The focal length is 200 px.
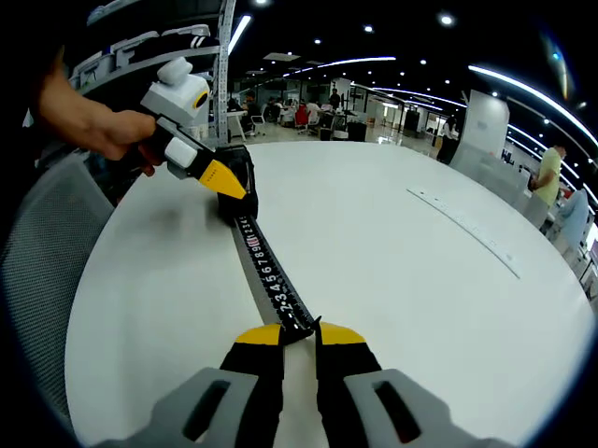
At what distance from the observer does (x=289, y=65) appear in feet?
14.57

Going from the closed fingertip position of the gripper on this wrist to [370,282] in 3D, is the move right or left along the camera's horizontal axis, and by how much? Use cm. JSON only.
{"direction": "right", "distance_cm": 5.9}

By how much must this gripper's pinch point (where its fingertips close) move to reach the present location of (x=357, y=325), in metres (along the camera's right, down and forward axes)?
(0.038, 0.011, 0.010)

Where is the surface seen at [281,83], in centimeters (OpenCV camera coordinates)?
(-63.1, -450.5, 481.1)

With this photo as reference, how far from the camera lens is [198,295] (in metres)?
0.14

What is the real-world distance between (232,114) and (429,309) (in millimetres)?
4217

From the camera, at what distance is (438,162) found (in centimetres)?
70.6

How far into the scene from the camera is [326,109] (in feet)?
13.99

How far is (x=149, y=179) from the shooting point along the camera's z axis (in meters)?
0.36

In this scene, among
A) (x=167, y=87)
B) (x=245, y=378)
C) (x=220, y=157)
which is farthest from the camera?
(x=220, y=157)

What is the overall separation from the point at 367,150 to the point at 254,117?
13.423ft

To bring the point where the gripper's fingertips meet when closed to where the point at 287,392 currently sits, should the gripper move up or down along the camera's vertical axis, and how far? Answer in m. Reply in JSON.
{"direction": "down", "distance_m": 0.039}

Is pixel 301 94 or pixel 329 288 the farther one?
pixel 301 94

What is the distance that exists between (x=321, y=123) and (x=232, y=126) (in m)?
2.08

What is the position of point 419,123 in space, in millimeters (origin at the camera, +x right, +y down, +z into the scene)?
(3602, -3297, 4662)

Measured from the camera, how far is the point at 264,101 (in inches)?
195.35

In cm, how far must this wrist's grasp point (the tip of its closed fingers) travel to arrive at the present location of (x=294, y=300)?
1.8

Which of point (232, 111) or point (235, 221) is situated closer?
point (235, 221)

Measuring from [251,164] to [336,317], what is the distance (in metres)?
0.18

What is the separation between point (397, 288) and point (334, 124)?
458.5 centimetres

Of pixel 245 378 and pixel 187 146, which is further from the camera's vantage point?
pixel 187 146

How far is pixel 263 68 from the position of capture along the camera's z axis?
14.788ft

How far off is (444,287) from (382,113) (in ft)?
20.41

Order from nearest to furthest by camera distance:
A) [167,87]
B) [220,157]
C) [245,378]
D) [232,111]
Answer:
[245,378]
[167,87]
[220,157]
[232,111]

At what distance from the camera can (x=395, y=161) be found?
550mm

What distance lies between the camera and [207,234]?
211 millimetres

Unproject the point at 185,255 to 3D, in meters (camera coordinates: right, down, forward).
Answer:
(-0.123, 0.026, 0.181)
